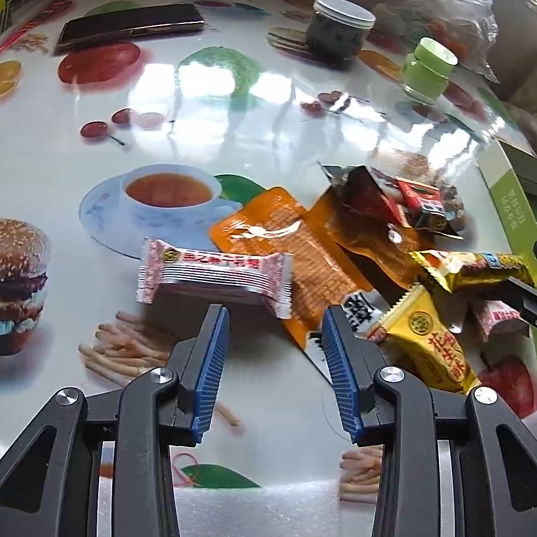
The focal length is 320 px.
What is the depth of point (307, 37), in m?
0.31
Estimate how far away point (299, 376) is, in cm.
14.6
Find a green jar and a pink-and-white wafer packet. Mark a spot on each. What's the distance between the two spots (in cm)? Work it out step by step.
Green jar: at (426, 70), depth ≈ 28.8 cm
Pink-and-white wafer packet: at (247, 279), depth ≈ 14.3 cm
Offset in the image plane ≈ 26.8 cm
Depth offset = 28.8 - 14.3 = 14.5 cm
Total distance = sqrt(offset in the image plane^2 + depth offset^2) = sqrt(26.8^2 + 14.5^2) = 30.5 cm
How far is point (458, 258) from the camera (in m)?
0.17
